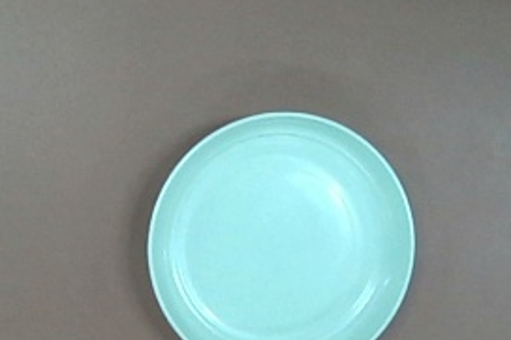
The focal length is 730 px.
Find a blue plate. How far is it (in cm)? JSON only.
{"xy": [282, 222], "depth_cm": 55.0}
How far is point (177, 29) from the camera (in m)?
0.529
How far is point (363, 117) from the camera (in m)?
0.549
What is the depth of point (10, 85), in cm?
52.5
